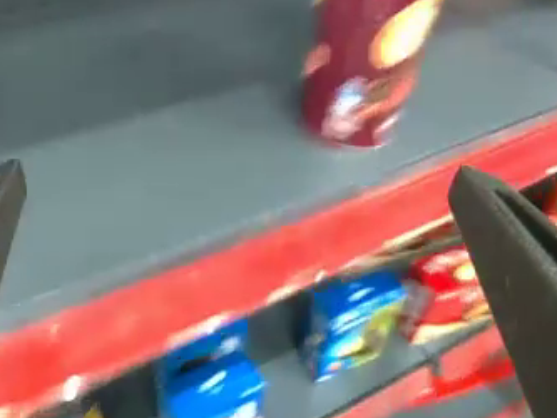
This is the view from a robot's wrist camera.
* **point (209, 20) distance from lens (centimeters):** 45.4
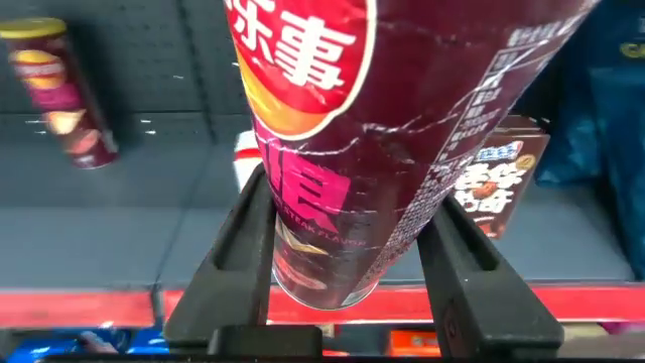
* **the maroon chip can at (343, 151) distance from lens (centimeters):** 6.3
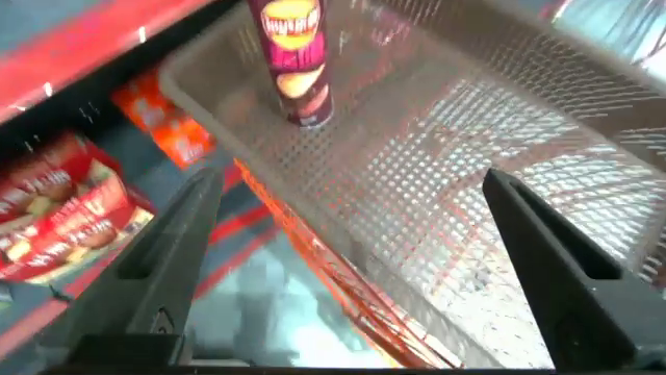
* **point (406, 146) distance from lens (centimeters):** 42.1
